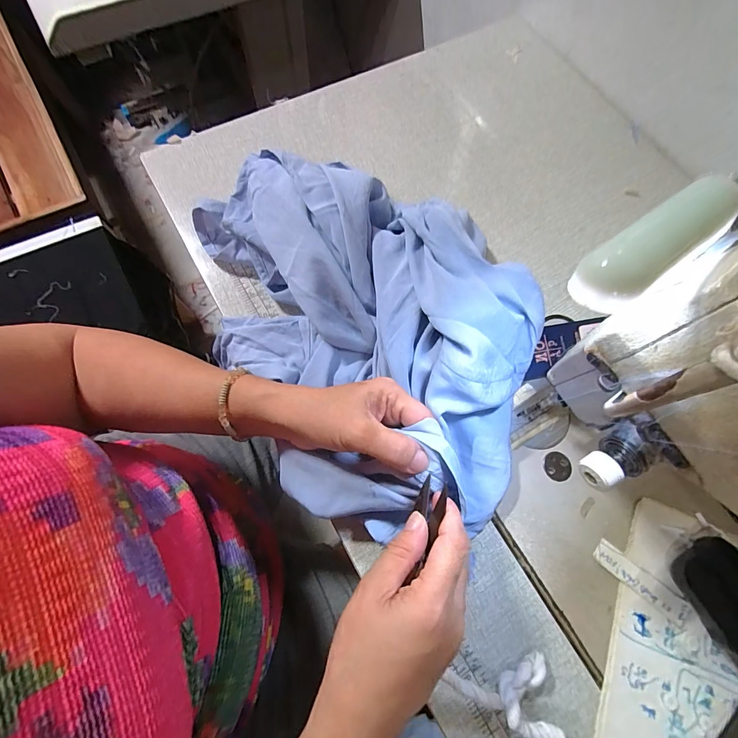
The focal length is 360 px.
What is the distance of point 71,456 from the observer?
22.5 centimetres

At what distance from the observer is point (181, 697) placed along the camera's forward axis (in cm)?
21.3

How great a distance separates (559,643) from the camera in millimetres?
273

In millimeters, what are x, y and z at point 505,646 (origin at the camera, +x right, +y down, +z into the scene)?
(102, 208, 271)

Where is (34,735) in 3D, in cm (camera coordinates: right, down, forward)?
(-14.3, 15.7, 15.5)

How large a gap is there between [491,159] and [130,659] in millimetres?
534

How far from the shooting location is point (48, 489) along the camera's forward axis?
20.3 cm

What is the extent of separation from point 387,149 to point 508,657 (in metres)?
0.49

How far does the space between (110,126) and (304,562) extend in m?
1.56

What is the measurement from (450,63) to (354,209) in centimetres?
32.0

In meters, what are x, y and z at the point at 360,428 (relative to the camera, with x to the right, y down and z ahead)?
(-0.005, 0.039, 0.238)

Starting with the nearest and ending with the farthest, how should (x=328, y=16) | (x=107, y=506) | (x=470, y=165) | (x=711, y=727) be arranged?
(x=107, y=506) < (x=711, y=727) < (x=470, y=165) < (x=328, y=16)

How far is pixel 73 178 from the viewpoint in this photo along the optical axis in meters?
0.71

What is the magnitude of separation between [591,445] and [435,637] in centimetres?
22.2

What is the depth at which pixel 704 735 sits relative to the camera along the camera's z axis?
10.13 inches

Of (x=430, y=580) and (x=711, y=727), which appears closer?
(x=430, y=580)

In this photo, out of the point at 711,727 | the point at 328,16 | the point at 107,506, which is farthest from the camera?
the point at 328,16

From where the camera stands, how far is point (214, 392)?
0.895 ft

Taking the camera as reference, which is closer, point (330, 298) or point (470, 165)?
point (330, 298)

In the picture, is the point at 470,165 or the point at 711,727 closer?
the point at 711,727

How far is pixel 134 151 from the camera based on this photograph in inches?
49.75

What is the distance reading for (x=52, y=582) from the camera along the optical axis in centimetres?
18.5

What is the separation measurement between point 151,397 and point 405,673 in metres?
0.24
